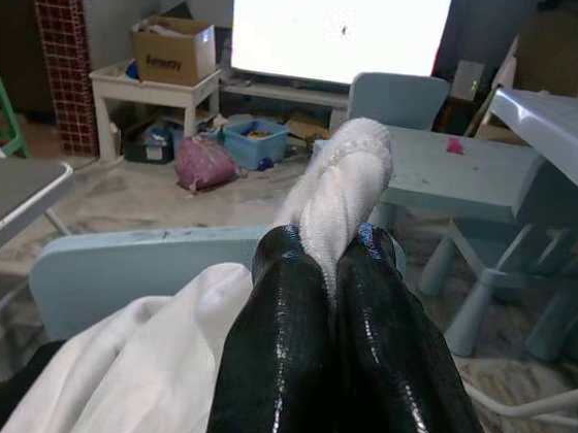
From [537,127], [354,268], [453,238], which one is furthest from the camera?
[453,238]

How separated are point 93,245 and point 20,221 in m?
0.607

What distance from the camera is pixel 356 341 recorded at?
0.061 m

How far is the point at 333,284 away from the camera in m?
0.074

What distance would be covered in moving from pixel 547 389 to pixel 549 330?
15.5cm

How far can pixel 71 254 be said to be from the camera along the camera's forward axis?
375 millimetres

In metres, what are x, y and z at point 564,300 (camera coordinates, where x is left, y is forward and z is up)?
(-0.724, 1.085, -0.221)

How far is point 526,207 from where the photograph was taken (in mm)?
866

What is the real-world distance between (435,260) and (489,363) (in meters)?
0.336

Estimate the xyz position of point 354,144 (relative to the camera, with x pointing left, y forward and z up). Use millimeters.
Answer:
(-16, 100, 17)

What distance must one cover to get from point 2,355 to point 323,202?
48.60 inches

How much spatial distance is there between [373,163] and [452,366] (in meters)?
0.046

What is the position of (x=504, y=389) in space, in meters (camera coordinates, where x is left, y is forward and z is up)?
(-0.557, 1.066, -0.448)

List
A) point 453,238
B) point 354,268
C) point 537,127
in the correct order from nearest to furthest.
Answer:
point 354,268 < point 537,127 < point 453,238

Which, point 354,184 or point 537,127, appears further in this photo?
point 537,127

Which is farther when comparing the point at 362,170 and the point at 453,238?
the point at 453,238

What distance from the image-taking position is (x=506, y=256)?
3.379 ft

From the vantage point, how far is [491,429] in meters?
0.967

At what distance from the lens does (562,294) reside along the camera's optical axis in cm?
108.3

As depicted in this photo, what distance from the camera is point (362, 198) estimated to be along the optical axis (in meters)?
0.089

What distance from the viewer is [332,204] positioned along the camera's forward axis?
0.084 metres

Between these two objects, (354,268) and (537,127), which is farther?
(537,127)
